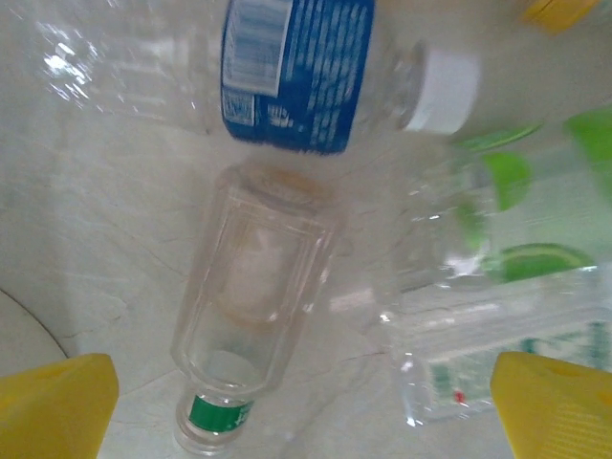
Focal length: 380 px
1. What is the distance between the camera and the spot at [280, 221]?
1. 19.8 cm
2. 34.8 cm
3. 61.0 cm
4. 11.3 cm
1
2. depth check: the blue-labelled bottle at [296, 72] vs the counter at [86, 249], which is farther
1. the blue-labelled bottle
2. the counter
2
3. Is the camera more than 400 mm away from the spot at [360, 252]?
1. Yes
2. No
2
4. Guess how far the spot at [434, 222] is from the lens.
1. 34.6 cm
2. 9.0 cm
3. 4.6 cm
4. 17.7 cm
4
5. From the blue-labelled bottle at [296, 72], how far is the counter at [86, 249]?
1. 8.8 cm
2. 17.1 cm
2
